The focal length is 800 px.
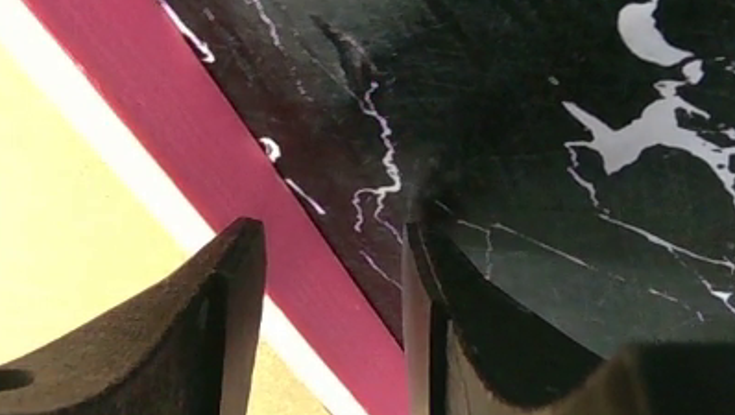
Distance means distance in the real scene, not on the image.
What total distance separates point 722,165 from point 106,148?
97mm

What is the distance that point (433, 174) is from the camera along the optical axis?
137mm

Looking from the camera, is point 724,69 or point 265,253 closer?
point 724,69

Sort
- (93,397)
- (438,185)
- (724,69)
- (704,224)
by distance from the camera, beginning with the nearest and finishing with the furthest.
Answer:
(93,397) < (724,69) < (704,224) < (438,185)

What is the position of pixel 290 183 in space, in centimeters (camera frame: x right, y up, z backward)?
(-1.5, 0.5, -16.2)

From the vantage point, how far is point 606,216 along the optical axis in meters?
0.12

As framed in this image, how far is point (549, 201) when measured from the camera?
0.424 ft

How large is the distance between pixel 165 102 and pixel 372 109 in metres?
0.04

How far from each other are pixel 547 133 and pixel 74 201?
0.10 m

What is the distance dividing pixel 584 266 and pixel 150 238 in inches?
3.49

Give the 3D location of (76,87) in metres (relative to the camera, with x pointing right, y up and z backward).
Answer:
(-0.046, 0.019, -0.125)

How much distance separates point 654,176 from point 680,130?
1.1cm

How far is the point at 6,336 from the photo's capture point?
0.699ft

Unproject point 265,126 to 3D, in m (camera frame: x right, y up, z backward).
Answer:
(-0.019, 0.015, -0.149)

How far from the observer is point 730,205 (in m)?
0.11

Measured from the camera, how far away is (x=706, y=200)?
0.368 ft

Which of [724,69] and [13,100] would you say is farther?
[13,100]

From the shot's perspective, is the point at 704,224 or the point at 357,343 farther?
the point at 357,343

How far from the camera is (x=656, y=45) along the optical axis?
94mm

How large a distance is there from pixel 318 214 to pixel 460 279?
0.06 meters

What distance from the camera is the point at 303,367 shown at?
0.18 meters

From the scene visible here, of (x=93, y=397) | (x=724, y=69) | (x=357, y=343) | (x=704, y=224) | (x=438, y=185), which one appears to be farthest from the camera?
(x=357, y=343)

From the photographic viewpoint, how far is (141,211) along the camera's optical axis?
163 mm
